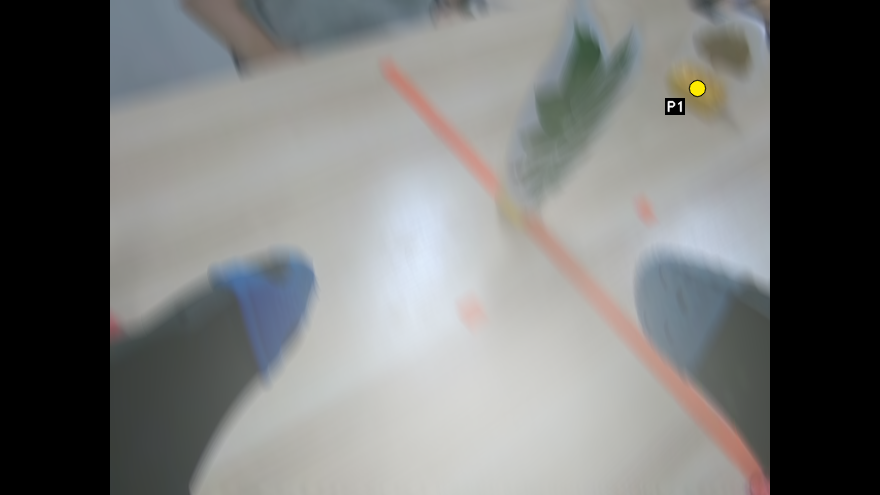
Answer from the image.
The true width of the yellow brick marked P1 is 40 mm.
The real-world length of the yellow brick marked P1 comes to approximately 67 mm.
